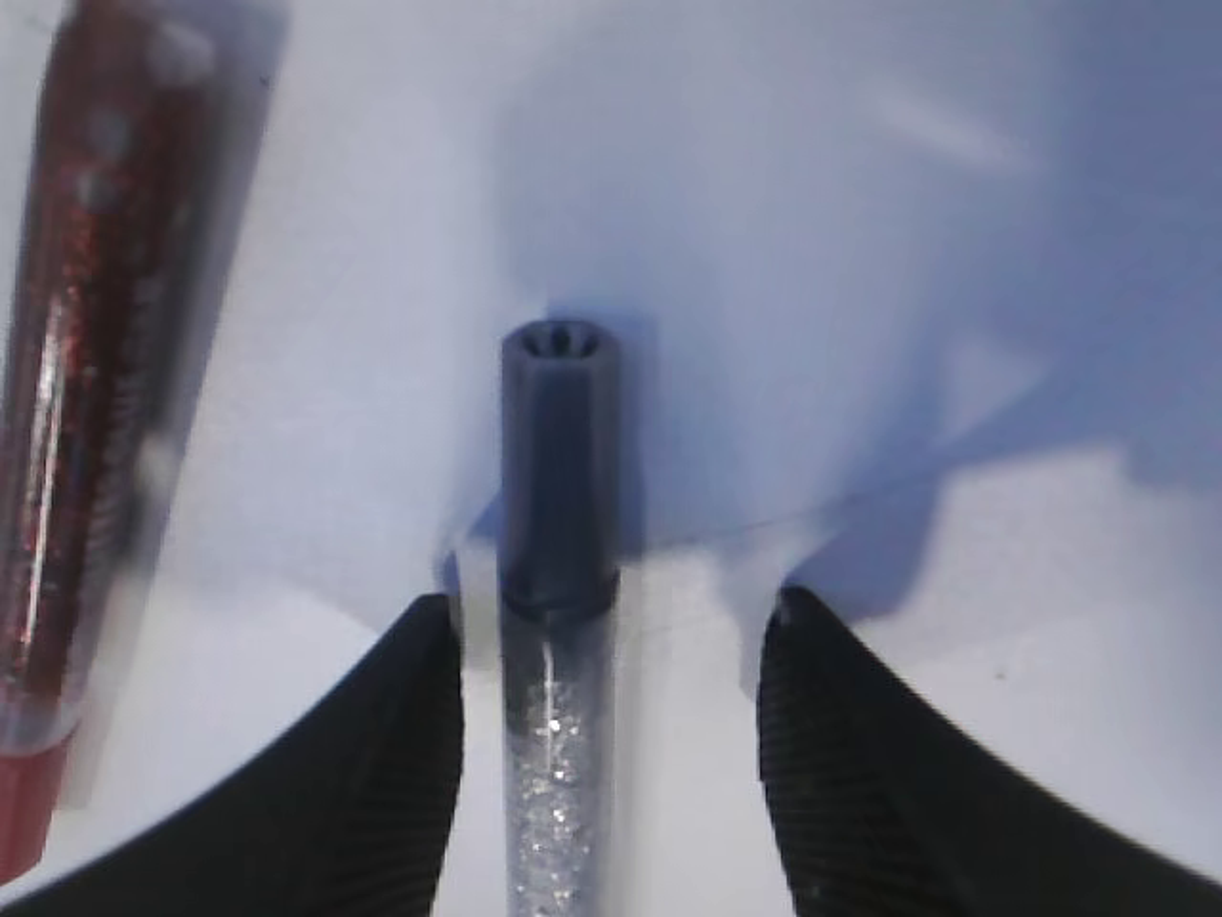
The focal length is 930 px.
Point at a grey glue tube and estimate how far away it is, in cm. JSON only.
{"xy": [558, 558], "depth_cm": 10.1}
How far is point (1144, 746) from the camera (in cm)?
12.3
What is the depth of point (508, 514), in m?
0.102
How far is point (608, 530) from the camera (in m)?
0.103
